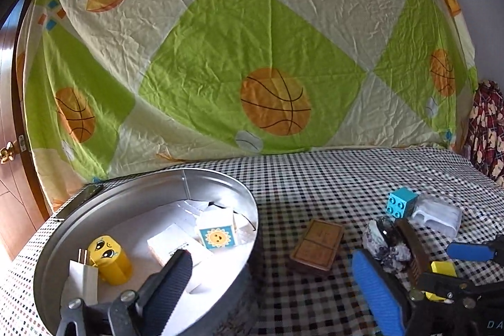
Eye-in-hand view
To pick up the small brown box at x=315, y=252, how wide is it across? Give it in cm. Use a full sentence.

The span of the small brown box at x=315, y=252 from edge to edge is 4.0 cm.

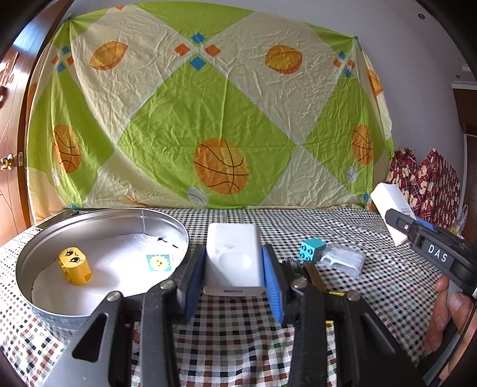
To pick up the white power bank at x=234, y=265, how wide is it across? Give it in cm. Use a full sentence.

The span of the white power bank at x=234, y=265 from edge to edge is 3.5 cm.

